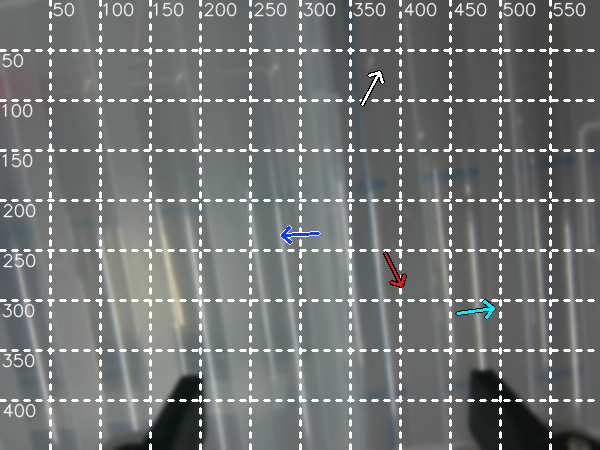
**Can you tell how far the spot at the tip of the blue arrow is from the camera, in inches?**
16.1

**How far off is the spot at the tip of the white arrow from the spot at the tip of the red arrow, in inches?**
9.0

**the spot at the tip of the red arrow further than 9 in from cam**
Yes.

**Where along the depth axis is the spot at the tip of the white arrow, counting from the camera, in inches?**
17.9

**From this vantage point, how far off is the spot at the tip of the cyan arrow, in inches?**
19.1

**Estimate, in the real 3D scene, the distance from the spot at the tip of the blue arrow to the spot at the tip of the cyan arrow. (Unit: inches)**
10.1

